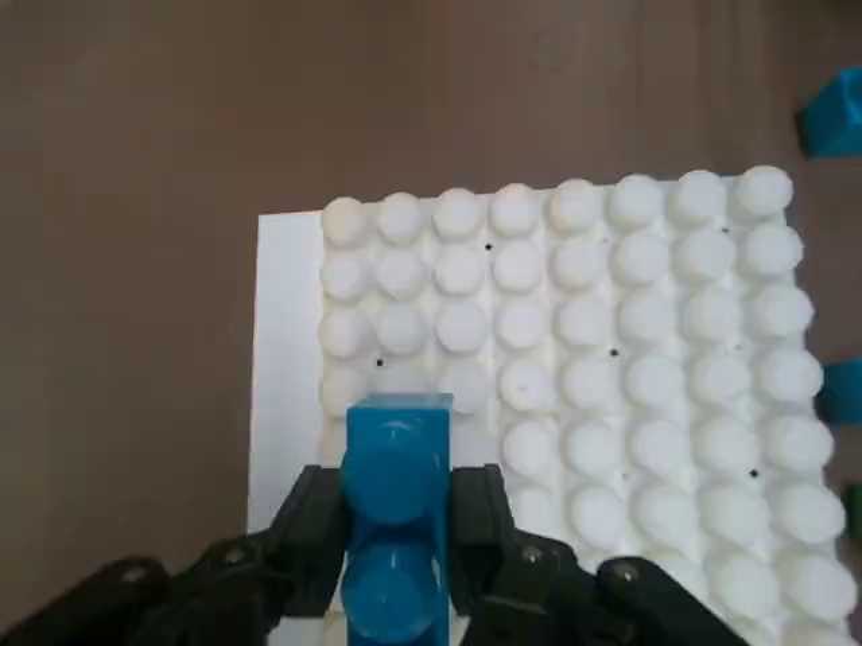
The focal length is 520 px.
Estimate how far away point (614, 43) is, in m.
0.33
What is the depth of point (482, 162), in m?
0.32
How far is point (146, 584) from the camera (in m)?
0.09
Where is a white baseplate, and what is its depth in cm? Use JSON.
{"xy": [612, 330], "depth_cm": 27.1}
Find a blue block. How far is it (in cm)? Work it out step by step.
Pixel: (830, 121)
Endpoints: (831, 84), (831, 156)
Size in pixels = 156 − 84 = 72 px
True size ≈ 3.9 cm
Depth = focal length × true size / size in pixels = 520 × 3.9 / 72 = 28.2 cm
